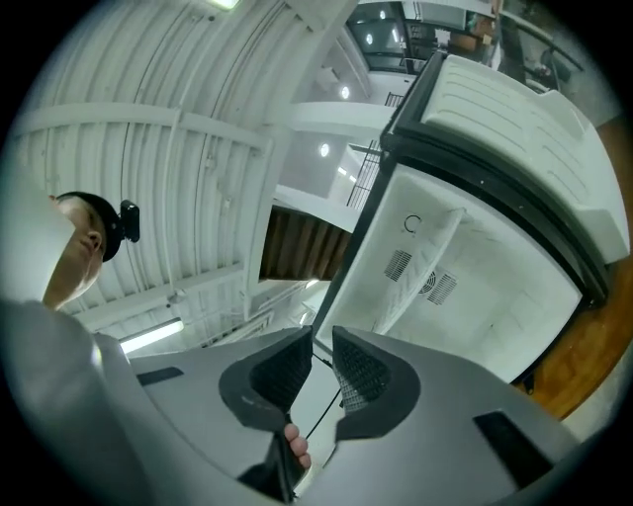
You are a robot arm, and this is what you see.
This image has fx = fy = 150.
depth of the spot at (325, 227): 2.67 metres
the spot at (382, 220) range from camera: 0.21 metres
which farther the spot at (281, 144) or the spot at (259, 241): the spot at (259, 241)
